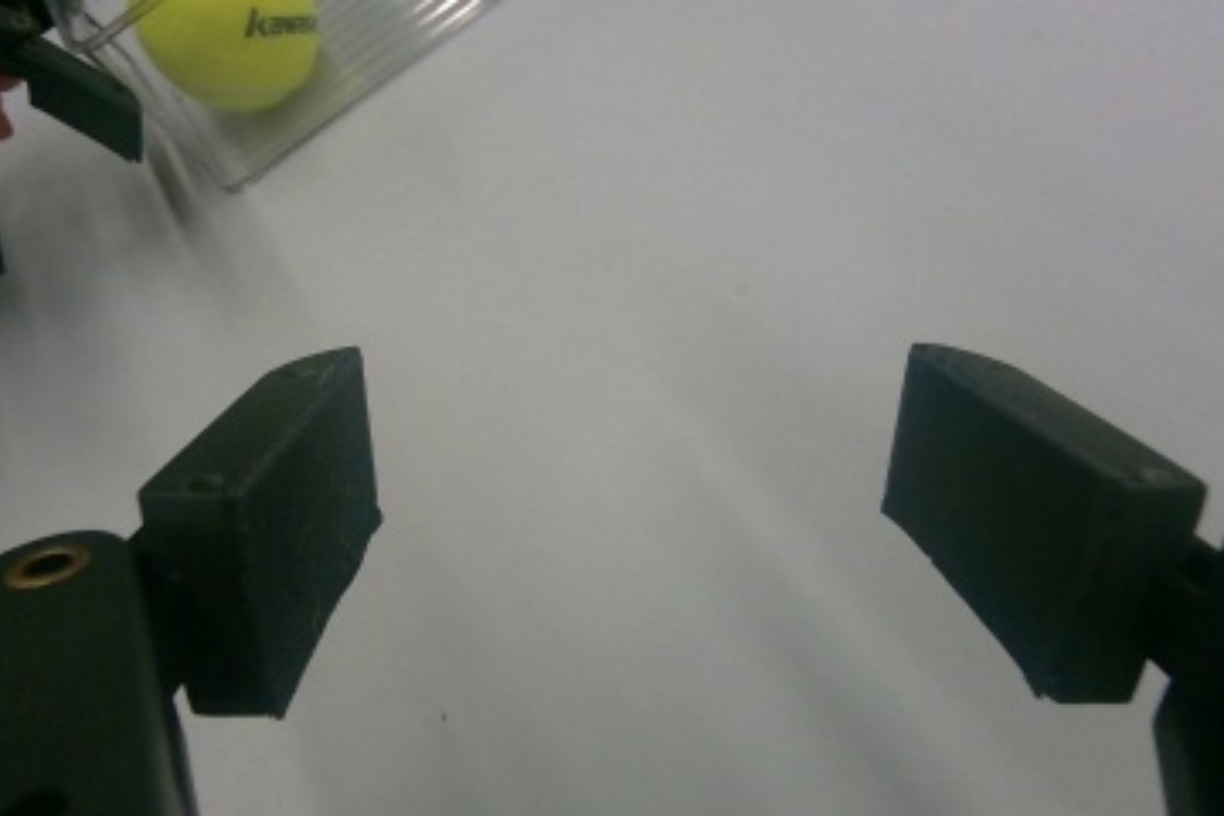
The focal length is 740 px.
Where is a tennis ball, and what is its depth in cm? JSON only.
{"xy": [229, 45], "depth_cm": 26.8}
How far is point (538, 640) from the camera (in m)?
0.18
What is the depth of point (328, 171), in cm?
29.0
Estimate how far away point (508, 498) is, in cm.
20.4
